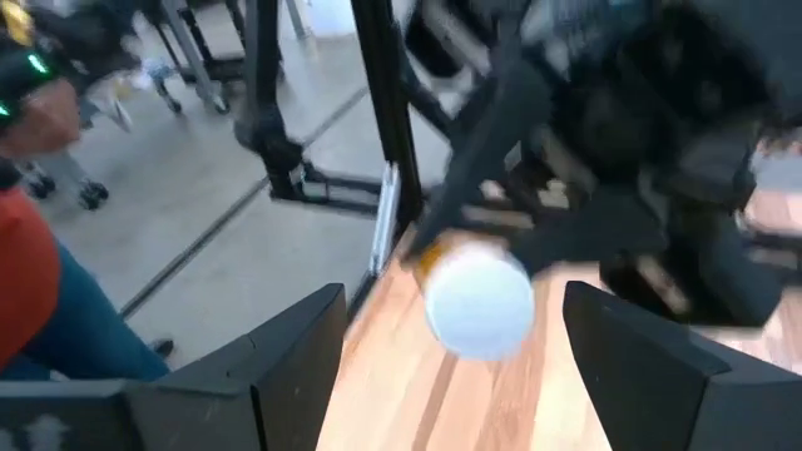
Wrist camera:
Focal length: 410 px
the white cap depth (from camera) - 102 mm
the white cap aperture needed - 27 mm
